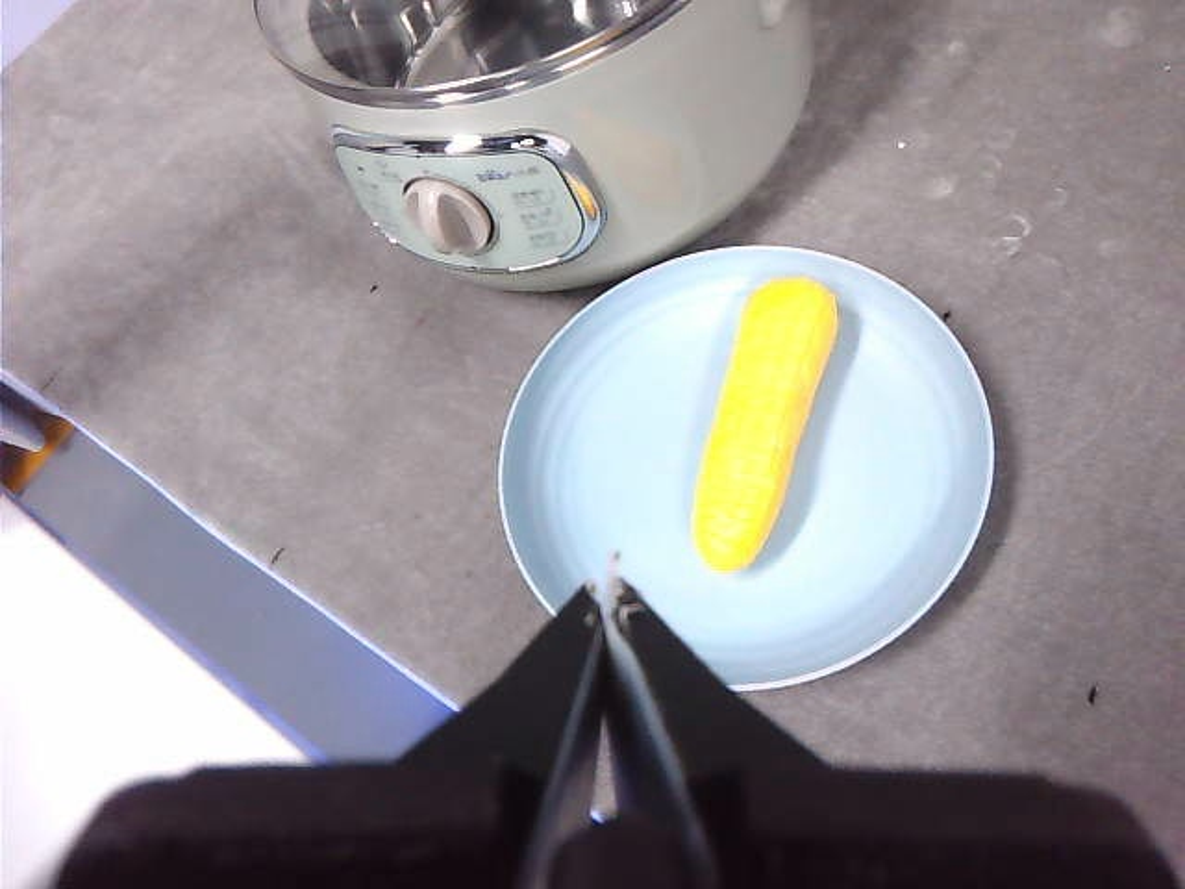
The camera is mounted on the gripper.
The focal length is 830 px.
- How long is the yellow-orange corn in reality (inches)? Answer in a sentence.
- The longest visible dimension of the yellow-orange corn is 5.1 inches.
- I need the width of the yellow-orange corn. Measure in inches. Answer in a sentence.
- The yellow-orange corn has a width of 1.4 inches.
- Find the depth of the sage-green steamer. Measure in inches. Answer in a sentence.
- The camera is separated from the sage-green steamer by 13.8 inches.
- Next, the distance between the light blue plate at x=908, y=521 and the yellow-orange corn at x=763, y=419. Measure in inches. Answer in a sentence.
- The distance of the light blue plate from the yellow-orange corn is about 2.7 inches.
